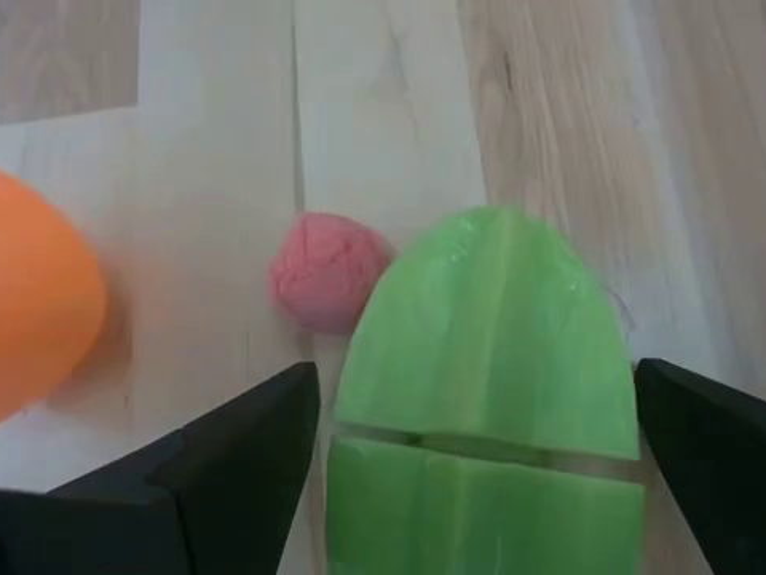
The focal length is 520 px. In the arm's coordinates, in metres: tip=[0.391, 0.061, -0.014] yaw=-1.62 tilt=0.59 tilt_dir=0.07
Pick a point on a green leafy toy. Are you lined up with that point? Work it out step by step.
Green leafy toy: pixel (481, 398)
Spot straight below the gripper: (482, 379)
Error right in the picture ≈ -0.001 m
Error up in the picture ≈ -0.005 m
Picture right, in the arm's axes = (cos(yaw), sin(yaw)) = (cos(-1.62), sin(-1.62)) = (-0.049, -0.999)
Picture up, in the arm's axes = (-sin(yaw), cos(yaw)) = (0.999, -0.049)
Move = error right × picture right + error up × picture up = -0.001 × (-0.049, -0.999) + (-0.005) × (0.999, -0.049) = (-0.005, 0.001) m
Goal = tip + move = (0.391, 0.061) + (-0.005, 0.001) = (0.386, 0.062) m
Distance to move = √((-0.005)² + 0.001²) = 0.005 m
Lined up (within 0.02 m)? 0.005 < 0.02, so yes
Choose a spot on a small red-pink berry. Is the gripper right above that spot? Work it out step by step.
Small red-pink berry: pixel (331, 273)
Spot straight below the gripper: (482, 379)
Error right in the picture ≈ -0.028 m
Error up in the picture ≈ 0.018 m
Picture right, in the arm's axes = (cos(yaw), sin(yaw)) = (cos(-1.62), sin(-1.62)) = (-0.049, -0.999)
Picture up, in the arm's axes = (-sin(yaw), cos(yaw)) = (0.999, -0.049)
Move = error right × picture right + error up × picture up = -0.028 × (-0.049, -0.999) + 0.018 × (0.999, -0.049) = (0.019, 0.027) m
Goal = tip + move = (0.391, 0.061) + (0.019, 0.027) = (0.410, 0.088) m
Distance to move = √(0.019² + 0.027²) = 0.033 m
Lined up (within 0.02 m)? 0.033 ≥ 0.02, so no
